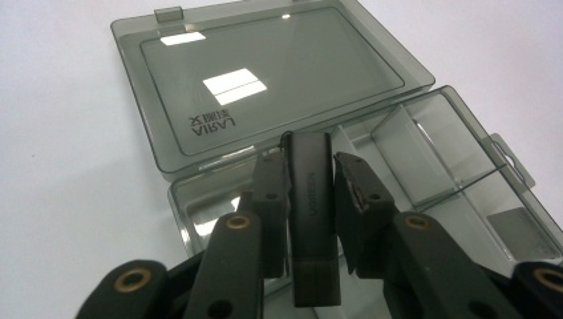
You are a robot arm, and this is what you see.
**Question:** Find the lid. Give the pixel, then the depth in centimeters.
**Answer:** (266, 73), 22.2 cm

